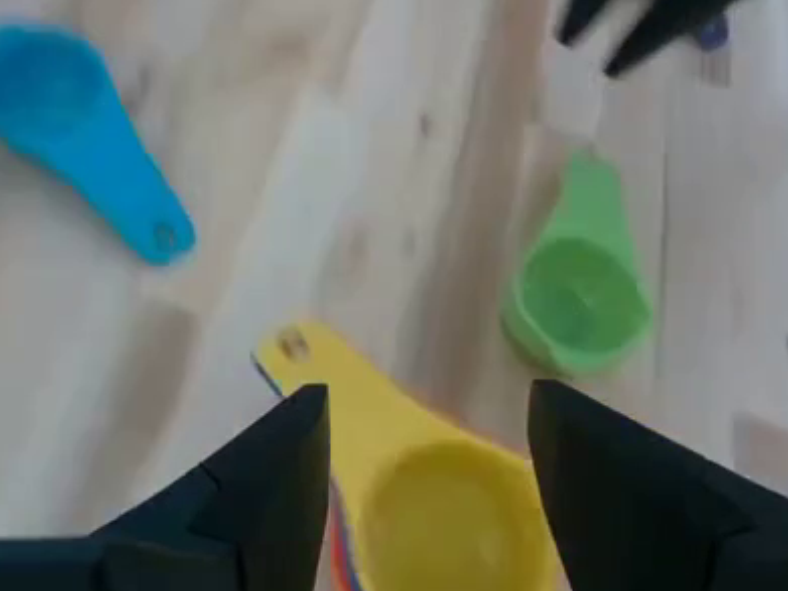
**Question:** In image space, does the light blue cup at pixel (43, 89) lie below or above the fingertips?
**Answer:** above

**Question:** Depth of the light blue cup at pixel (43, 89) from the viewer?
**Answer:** approximately 319 millimeters

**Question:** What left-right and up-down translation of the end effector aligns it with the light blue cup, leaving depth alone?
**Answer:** left by 171 millimeters, up by 43 millimeters

